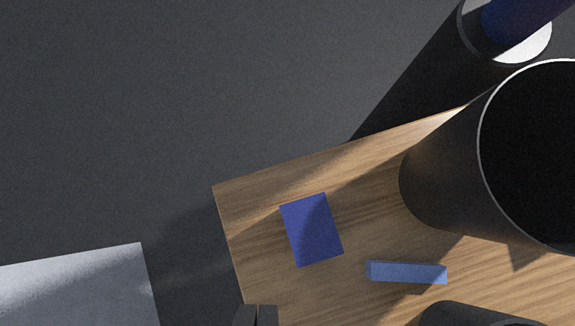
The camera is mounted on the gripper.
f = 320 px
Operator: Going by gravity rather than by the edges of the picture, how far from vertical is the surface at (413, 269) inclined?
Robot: About 90 degrees
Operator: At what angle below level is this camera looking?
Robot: About 81 degrees
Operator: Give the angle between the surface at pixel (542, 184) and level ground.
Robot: About 87 degrees
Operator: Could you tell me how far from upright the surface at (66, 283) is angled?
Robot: About 0 degrees
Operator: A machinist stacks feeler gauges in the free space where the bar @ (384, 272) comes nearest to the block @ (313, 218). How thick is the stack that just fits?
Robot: About 3.0 centimetres
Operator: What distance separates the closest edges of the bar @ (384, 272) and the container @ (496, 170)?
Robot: About 2.8 centimetres
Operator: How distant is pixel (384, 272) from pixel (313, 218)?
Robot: About 8.5 centimetres
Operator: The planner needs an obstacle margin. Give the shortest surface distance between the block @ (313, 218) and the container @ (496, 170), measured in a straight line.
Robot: About 7.0 centimetres
